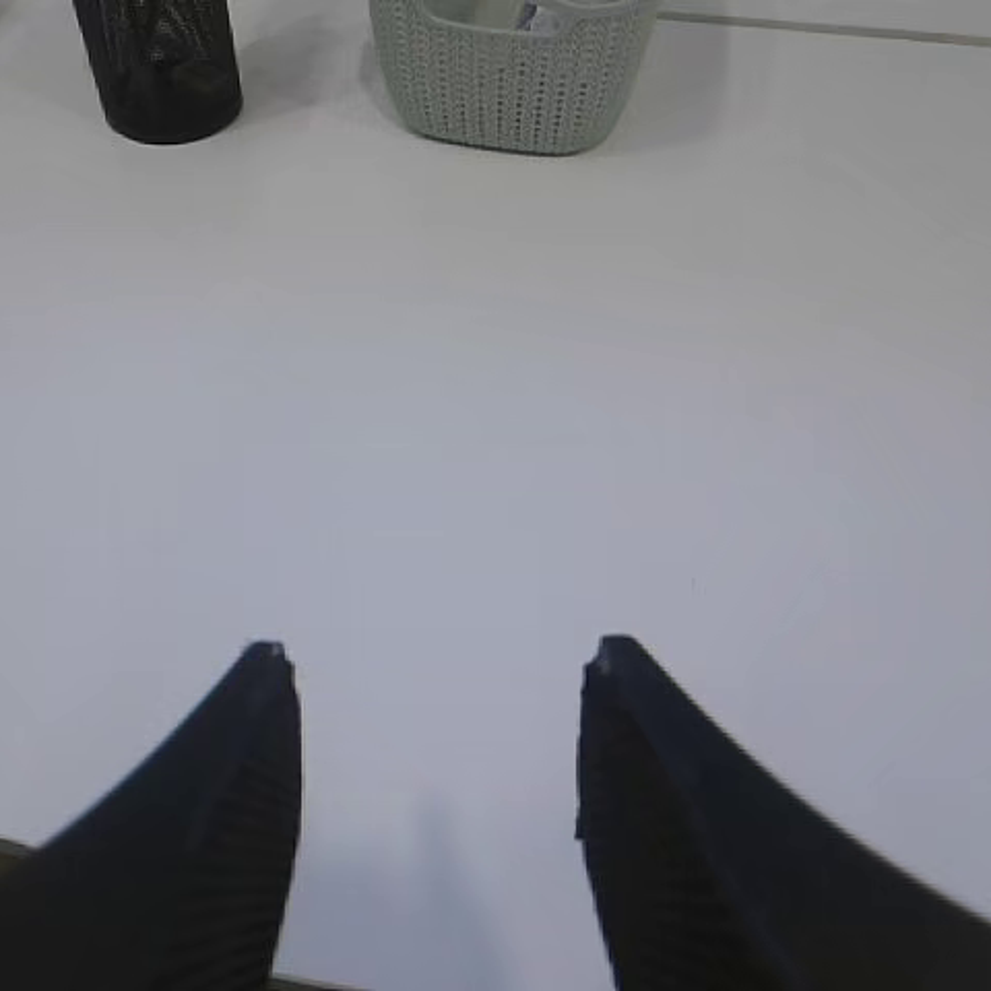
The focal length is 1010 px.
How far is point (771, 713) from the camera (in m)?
0.356
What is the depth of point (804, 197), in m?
0.542
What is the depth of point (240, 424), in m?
0.439
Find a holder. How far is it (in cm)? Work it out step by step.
Location: (162, 65)
Edges: (93, 78), (234, 54)
Apparent span = sqrt((234 - 93)**2 + (78 - 54)**2) = 143 px
Physical span ~ 7.8 cm
Distance = focal length * physical span / apparent span = 1010 * 7.8 / 143 = 55.1 cm
